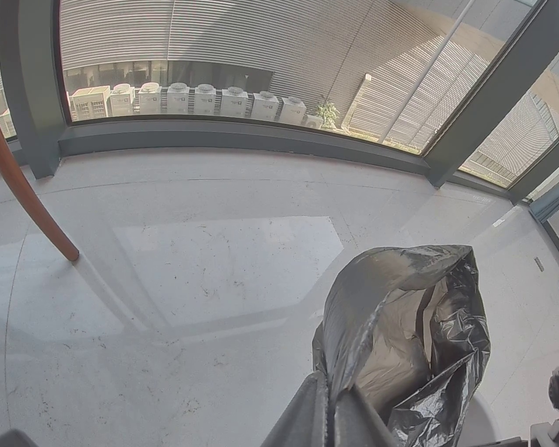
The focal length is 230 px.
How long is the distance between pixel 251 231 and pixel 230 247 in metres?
0.065

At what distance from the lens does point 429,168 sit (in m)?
0.952

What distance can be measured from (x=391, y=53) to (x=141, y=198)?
0.828 metres

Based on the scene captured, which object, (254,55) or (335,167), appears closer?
(254,55)

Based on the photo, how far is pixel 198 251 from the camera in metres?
0.453

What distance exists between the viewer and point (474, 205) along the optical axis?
101.7cm

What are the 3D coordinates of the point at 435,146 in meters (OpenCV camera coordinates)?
(0.733, -0.400, 0.932)

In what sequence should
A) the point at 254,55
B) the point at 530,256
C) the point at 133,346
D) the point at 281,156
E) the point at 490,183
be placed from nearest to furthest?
the point at 133,346, the point at 254,55, the point at 281,156, the point at 530,256, the point at 490,183

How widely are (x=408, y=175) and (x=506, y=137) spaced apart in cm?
86.2

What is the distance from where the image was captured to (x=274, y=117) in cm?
72.7

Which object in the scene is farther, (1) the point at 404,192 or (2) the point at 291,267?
(1) the point at 404,192

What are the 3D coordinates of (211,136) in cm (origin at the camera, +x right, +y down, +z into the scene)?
(-19.1, -24.3, 62.9)

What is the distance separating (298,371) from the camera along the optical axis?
34.5 centimetres

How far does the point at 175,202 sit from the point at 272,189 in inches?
9.59

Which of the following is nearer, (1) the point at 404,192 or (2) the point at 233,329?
(2) the point at 233,329

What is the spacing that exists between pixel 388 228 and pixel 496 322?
535 mm

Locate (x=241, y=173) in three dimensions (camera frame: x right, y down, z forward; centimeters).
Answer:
(-10.5, -13.6, 62.9)

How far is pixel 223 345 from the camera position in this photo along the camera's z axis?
35.1cm

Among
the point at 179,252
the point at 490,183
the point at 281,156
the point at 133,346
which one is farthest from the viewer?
the point at 490,183

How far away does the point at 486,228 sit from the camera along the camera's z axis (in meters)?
0.903

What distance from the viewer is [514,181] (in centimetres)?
142.2

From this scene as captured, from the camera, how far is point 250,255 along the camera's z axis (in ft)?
1.562

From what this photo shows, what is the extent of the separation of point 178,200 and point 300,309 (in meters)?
0.365
